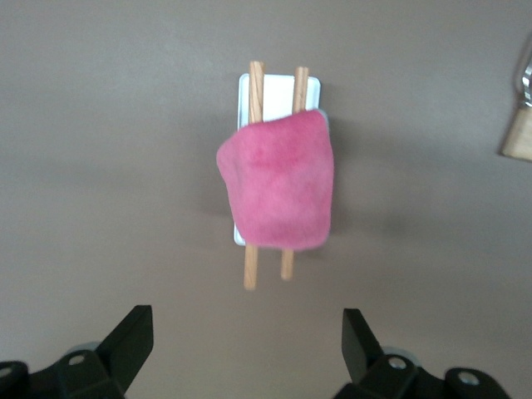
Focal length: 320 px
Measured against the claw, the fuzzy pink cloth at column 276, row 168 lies right.
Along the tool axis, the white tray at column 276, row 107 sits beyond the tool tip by 27.9 cm.
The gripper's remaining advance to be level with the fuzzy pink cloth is 16.5 cm.
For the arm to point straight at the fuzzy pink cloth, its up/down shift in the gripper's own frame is 8.3 cm up.
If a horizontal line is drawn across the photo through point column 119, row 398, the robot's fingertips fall above it.
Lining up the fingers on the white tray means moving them 2.0 cm right and 16.5 cm up.
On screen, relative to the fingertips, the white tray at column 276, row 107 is higher.
